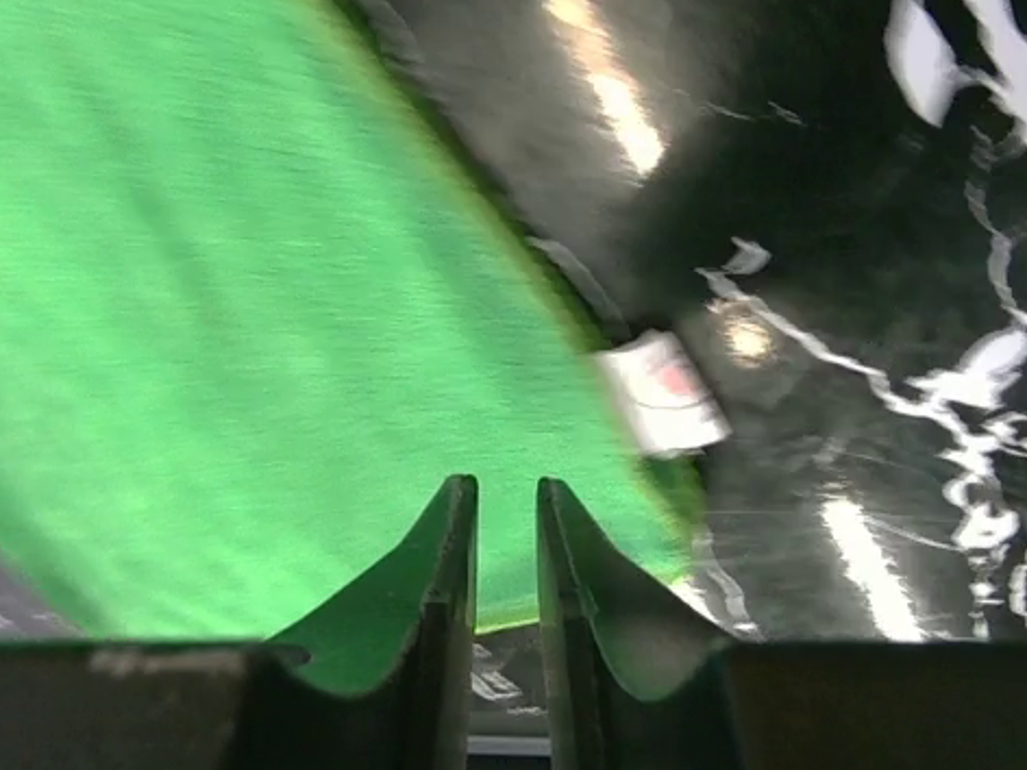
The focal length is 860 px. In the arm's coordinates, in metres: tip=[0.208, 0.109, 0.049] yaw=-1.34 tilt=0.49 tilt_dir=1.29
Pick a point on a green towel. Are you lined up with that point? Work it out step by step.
Green towel: at (166, 290)
Where the gripper would land: (574, 393)
Error right in the picture ≈ -0.102 m
Error up in the picture ≈ 0.002 m
Picture right, in the arm's axes = (cos(yaw), sin(yaw)) = (cos(-1.34), sin(-1.34)) = (0.229, -0.973)
Picture up, in the arm's axes = (-sin(yaw), cos(yaw)) = (0.973, 0.229)
Move = error right × picture right + error up × picture up = -0.102 × (0.229, -0.973) + 0.002 × (0.973, 0.229) = (-0.021, 0.100) m
Goal = tip + move = (0.208, 0.109) + (-0.021, 0.100) = (0.187, 0.209) m
Length of the move = √((-0.021)² + 0.100²) = 0.102 m
Lined up (within 0.02 m)? 0.102 ≥ 0.02, so no
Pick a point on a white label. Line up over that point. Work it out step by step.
White label: at (673, 418)
Where the gripper would land: (574, 393)
Error right in the picture ≈ 0.020 m
Error up in the picture ≈ -0.003 m
Picture right, in the arm's axes = (cos(yaw), sin(yaw)) = (cos(-1.34), sin(-1.34)) = (0.229, -0.973)
Picture up, in the arm's axes = (-sin(yaw), cos(yaw)) = (0.973, 0.229)
Move = error right × picture right + error up × picture up = 0.020 × (0.229, -0.973) + (-0.003) × (0.973, 0.229) = (0.002, -0.020) m
Goal = tip + move = (0.208, 0.109) + (0.002, -0.020) = (0.210, 0.089) m
Length of the move = √(0.002² + (-0.020)²) = 0.02010 m
Lined up already (within 0.02 m)? 0.02010 ≥ 0.02, so no
